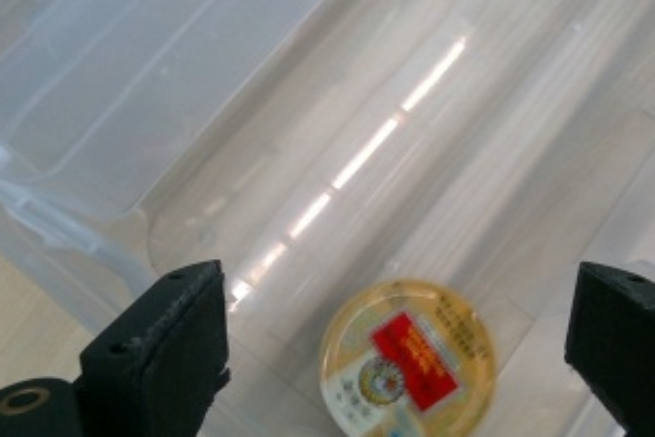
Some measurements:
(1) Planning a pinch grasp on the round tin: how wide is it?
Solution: Approximately 0.067 m
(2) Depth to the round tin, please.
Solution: Approximately 0.179 m
